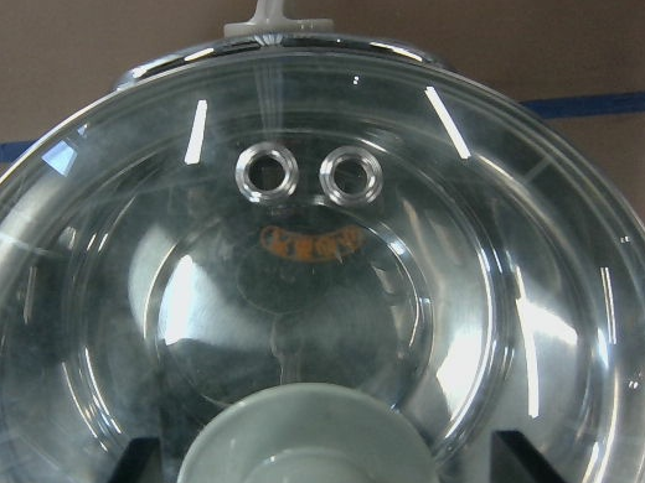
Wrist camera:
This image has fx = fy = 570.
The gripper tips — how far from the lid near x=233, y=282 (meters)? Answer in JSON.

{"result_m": 0.110}

